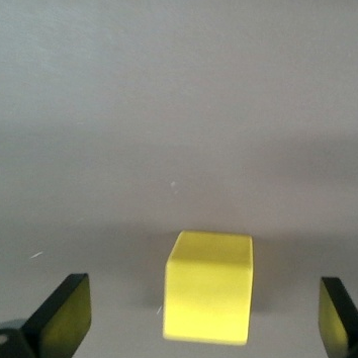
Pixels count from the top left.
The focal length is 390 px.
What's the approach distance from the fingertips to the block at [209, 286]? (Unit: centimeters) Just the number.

5

